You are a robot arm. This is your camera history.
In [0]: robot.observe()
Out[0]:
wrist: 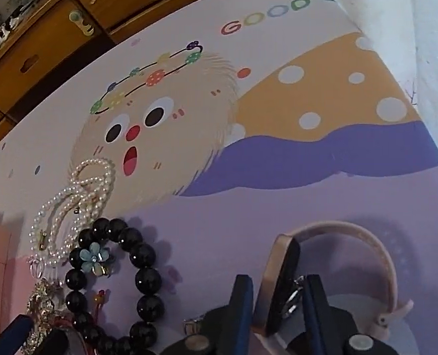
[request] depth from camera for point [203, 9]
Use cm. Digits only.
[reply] 29.7
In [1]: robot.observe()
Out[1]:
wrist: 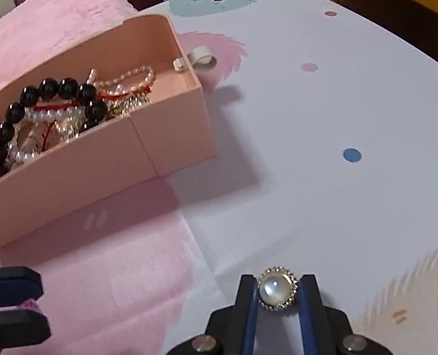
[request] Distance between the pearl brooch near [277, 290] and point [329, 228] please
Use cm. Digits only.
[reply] 4.0
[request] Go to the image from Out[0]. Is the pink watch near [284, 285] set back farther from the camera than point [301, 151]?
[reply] no
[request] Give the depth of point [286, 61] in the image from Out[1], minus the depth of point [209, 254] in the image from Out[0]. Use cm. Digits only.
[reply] 6.3
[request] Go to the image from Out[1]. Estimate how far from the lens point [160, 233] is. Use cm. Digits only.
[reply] 15.3
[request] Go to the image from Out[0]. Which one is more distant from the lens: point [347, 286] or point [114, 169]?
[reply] point [114, 169]
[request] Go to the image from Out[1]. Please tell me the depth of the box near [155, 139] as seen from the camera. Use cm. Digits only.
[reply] 15.3
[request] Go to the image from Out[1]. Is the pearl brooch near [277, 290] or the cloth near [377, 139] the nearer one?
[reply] pearl brooch
